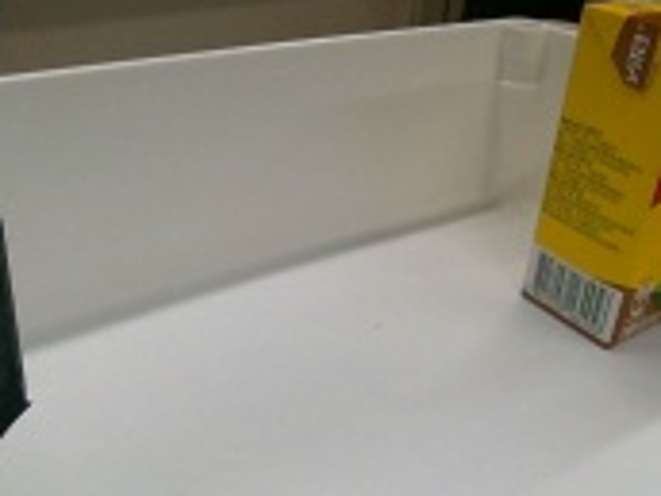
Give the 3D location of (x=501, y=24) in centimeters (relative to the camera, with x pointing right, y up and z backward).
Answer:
(7.3, 9.4, -35.0)

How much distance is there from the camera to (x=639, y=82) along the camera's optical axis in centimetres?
24.7

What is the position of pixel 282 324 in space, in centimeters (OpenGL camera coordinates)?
(-1.6, -2.6, -28.7)

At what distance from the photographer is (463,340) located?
284mm

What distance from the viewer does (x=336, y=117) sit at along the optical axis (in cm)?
31.3

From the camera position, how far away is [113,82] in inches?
10.15

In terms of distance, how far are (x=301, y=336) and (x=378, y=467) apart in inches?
2.49

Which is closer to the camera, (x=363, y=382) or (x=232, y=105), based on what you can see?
(x=363, y=382)

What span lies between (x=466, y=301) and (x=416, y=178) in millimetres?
68

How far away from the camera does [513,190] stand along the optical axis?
375mm

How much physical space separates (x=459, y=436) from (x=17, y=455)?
124 millimetres

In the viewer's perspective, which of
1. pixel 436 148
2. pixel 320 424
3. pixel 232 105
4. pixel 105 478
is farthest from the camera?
pixel 436 148

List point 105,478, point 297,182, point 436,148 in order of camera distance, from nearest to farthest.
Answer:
point 105,478 < point 297,182 < point 436,148

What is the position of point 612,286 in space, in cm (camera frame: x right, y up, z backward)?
(9.3, -1.3, -27.4)

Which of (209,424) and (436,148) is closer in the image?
(209,424)

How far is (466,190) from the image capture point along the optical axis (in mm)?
370

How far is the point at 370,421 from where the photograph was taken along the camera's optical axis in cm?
24.7

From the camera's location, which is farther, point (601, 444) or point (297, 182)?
point (297, 182)

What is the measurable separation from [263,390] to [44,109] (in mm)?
107

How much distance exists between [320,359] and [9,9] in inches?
57.80

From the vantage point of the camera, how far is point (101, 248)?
0.907ft

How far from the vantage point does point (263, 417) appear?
0.812ft

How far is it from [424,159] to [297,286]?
0.08 metres
